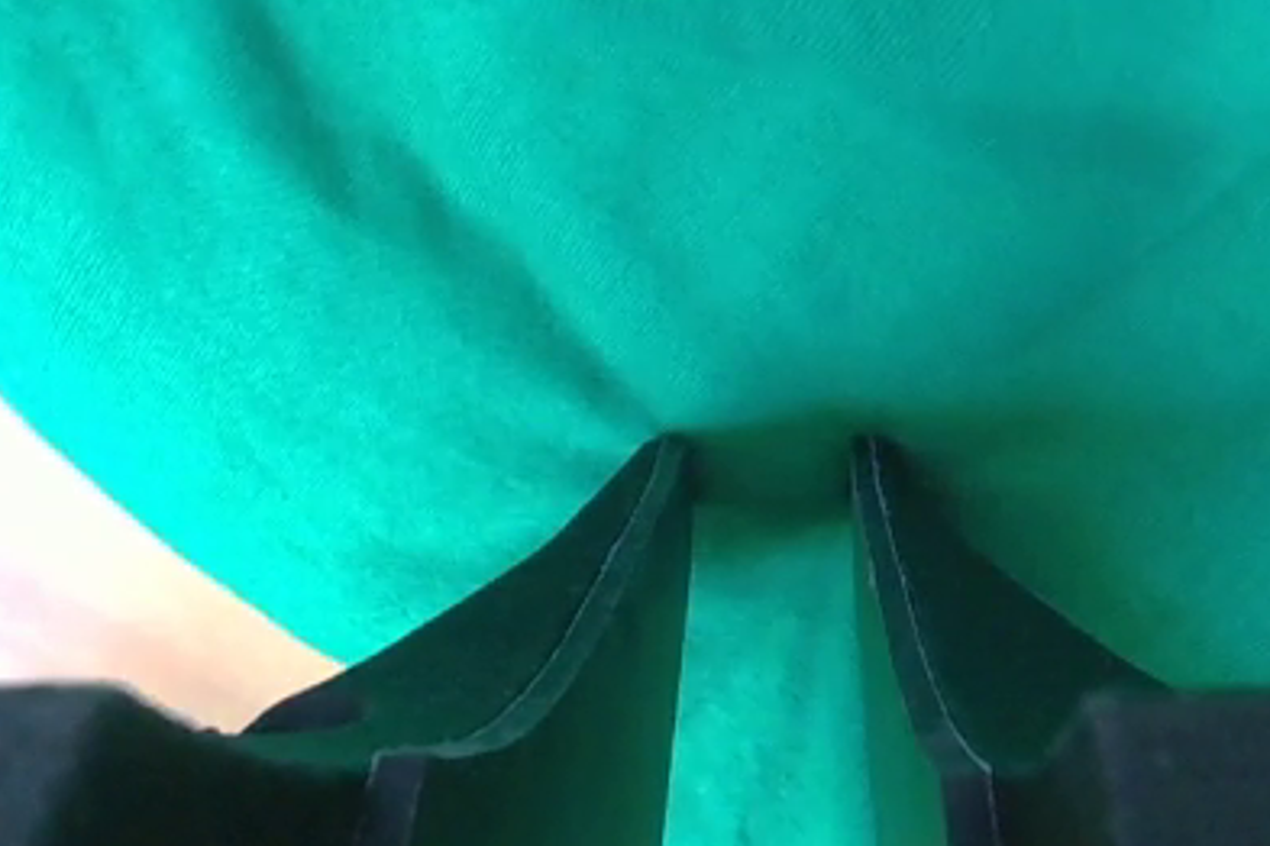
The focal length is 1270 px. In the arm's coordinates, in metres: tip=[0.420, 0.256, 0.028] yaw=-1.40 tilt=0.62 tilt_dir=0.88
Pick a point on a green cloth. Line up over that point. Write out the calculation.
Green cloth: at (1174, 20)
Where the gripper would land: (768, 468)
Offset right in the image ≈ 0.041 m
Offset up in the image ≈ 0.055 m
Image right, in the arm's axes = (cos(yaw), sin(yaw)) = (cos(-1.40), sin(-1.40)) = (0.170, -0.985)
Image up, in the arm's axes = (-sin(yaw), cos(yaw)) = (0.985, 0.170)
Move = offset right · image right + offset up · image up = 0.041 · (0.170, -0.985) + 0.055 · (0.985, 0.170) = (0.061, -0.031) m
Target = tip + move = (0.420, 0.256) + (0.061, -0.031) = (0.481, 0.225) m
Distance to move = √(0.061² + (-0.031)²) = 0.068 m
Lined up before the move (within 0.02 m)? 0.068 ≥ 0.02, so no
